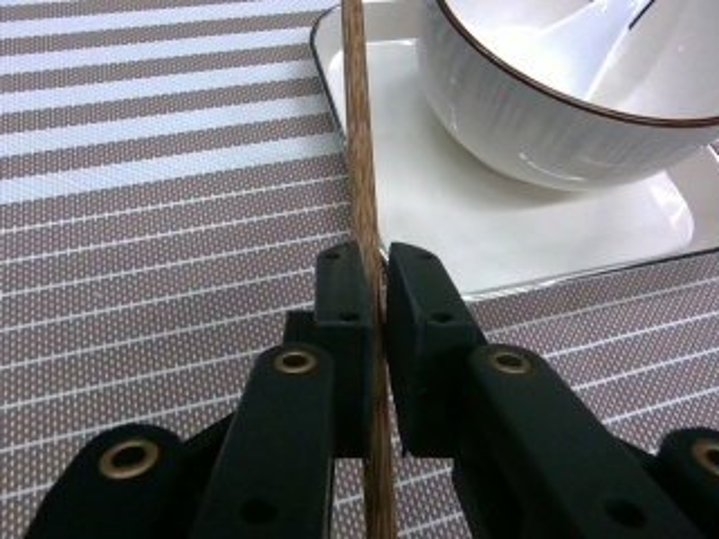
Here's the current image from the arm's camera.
Need to know the nearer one: the white bowl near (583, 102) or the striped placemat near (99, 225). -> The white bowl is closer to the camera.
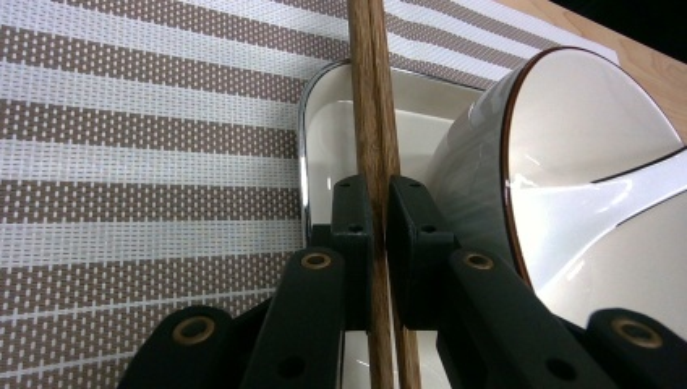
Need to know the nearer one: point (256, 227) or the bowl near (567, 146). -> Point (256, 227) is closer to the camera.
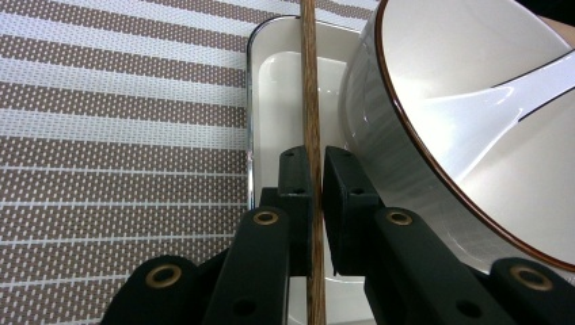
Need to know the nearer one: the dish near (285, 88) or point (364, 137). -> Point (364, 137) is closer to the camera.
